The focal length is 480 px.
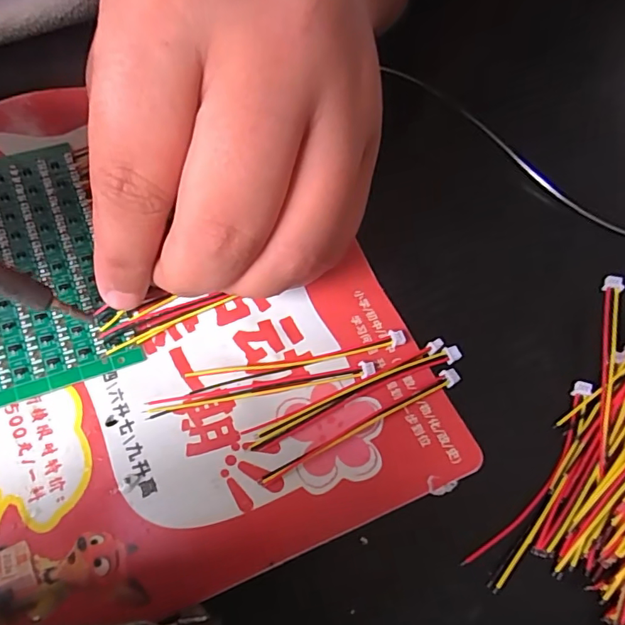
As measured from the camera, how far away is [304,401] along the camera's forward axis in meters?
0.150

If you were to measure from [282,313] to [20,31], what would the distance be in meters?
0.165

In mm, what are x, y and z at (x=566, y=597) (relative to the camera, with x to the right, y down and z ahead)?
(72, 81, 131)

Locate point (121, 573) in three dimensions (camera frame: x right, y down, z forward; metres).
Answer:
(-0.053, 0.072, 0.118)

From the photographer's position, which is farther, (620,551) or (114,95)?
(620,551)

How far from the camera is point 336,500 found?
0.133m

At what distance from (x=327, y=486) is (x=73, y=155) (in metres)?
0.153

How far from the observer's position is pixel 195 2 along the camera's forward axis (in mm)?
105

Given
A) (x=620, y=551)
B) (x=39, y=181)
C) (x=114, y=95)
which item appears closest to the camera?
(x=114, y=95)

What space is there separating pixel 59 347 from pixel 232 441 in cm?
6.5

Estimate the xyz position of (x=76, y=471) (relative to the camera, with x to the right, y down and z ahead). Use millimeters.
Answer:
(-69, 47, 129)

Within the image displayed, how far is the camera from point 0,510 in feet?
0.401

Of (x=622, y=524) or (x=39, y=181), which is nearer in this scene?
(x=622, y=524)

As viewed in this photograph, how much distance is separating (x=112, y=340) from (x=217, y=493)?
0.205ft

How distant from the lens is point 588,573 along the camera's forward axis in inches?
5.28

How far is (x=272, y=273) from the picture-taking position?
131mm

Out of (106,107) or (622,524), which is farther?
(622,524)

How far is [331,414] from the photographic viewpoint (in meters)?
0.149

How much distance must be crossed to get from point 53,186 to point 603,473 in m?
0.206

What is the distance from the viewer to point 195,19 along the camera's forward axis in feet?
0.349

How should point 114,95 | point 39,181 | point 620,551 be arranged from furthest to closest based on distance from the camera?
point 39,181, point 620,551, point 114,95

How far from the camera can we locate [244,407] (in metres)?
0.144

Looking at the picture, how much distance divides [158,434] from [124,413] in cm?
1.4
